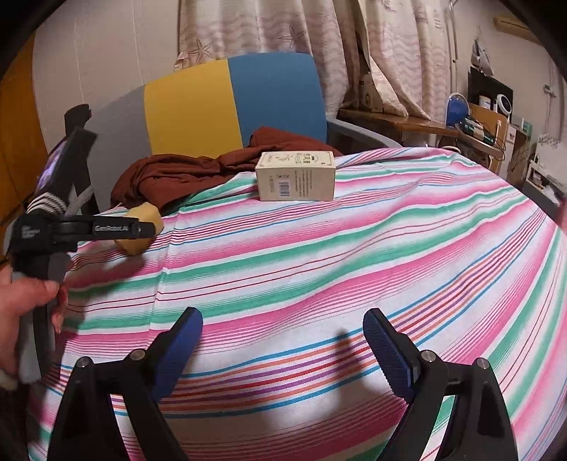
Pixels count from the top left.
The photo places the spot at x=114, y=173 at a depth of 719 millimeters.
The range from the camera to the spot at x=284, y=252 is 207 millimeters.
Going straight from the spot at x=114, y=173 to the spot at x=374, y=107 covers 1302 millimeters.
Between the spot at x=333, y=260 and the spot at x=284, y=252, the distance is 47 millimeters.
